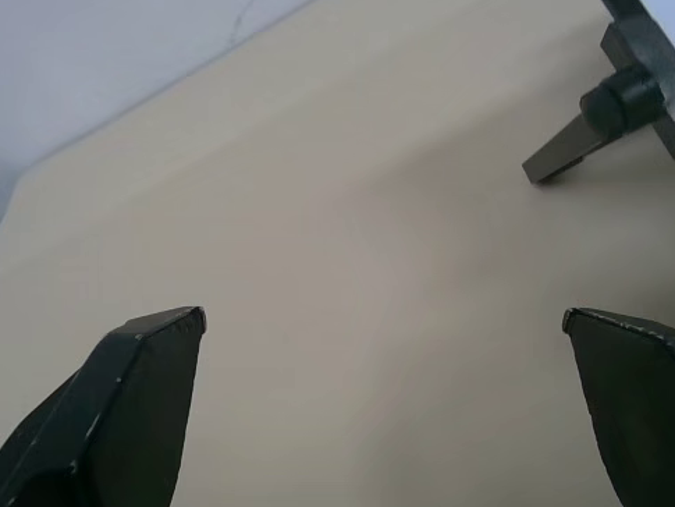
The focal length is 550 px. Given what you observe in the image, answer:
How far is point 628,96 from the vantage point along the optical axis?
13.3 cm

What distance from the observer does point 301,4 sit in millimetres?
488

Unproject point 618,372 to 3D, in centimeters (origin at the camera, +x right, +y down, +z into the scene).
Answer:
(4.4, 1.9, 8.5)

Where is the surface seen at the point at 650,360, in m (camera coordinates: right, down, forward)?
(0.044, 0.015, 0.076)

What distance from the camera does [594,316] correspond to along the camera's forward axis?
0.309 feet

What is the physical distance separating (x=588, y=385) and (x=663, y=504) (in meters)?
0.03

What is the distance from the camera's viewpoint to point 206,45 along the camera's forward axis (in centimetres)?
49.9

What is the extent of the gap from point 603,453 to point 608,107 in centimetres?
9.0

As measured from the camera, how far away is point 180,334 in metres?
0.09

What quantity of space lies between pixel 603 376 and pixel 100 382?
7.6 centimetres

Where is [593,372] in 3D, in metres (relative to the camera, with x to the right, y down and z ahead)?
(0.044, 0.021, 0.093)

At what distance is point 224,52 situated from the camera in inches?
20.03

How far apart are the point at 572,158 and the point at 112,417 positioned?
173 mm

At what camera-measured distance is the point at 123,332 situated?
0.08 metres

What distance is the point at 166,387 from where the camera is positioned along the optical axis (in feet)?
0.26

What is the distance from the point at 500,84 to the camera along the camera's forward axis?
288 millimetres
